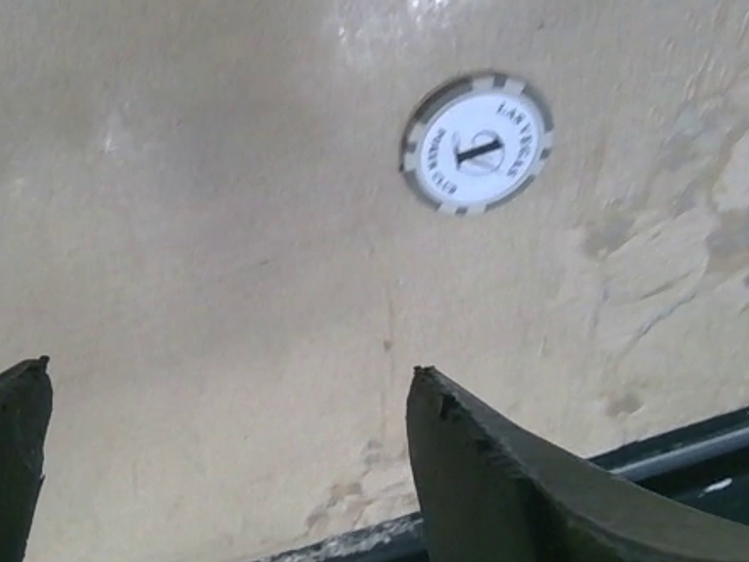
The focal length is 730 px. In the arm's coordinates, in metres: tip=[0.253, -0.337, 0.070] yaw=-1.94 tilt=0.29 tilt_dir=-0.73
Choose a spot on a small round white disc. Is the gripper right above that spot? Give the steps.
Small round white disc: at (480, 129)
Where the gripper would land: (214, 227)
Gap right in the picture: about 0.069 m
Gap up in the picture: about 0.028 m
Picture right, in the arm's axes = (cos(yaw), sin(yaw)) = (cos(-1.94), sin(-1.94)) = (-0.361, -0.933)
Picture up, in the arm's axes = (-sin(yaw), cos(yaw)) = (0.933, -0.361)
Move = gap right * picture right + gap up * picture up = 0.069 * (-0.361, -0.933) + 0.028 * (0.933, -0.361) = (0.001, -0.074) m
Goal = tip + move = (0.253, -0.337) + (0.001, -0.074) = (0.254, -0.411) m
Length of the move = sqrt(0.001^2 + (-0.074)^2) = 0.074 m
Lined up (within 0.02 m)? 0.074 >= 0.02, so no
